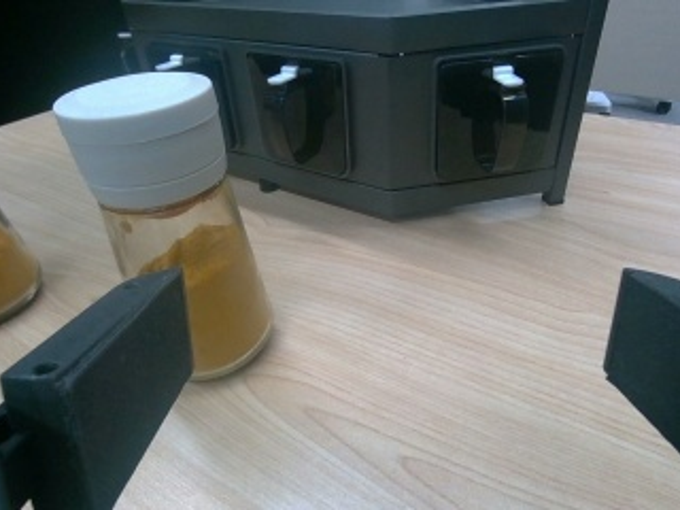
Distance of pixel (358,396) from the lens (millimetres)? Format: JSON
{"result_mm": 228}
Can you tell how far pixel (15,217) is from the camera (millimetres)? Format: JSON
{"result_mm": 434}
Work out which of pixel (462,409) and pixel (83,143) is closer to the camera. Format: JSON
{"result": "pixel (83,143)"}
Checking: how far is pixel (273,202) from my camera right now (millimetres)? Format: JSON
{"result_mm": 407}
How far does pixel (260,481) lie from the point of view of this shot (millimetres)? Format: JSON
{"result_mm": 197}
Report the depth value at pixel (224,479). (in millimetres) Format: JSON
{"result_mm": 200}
